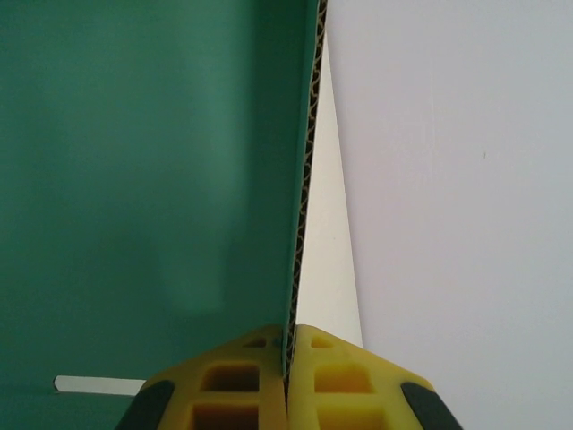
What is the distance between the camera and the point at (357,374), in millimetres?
71 millimetres
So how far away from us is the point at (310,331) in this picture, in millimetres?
86 millimetres
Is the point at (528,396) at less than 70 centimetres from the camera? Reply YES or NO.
YES
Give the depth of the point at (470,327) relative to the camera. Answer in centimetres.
48.9 centimetres
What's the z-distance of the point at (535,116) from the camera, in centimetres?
37.7 centimetres
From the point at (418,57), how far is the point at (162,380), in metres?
0.440 metres
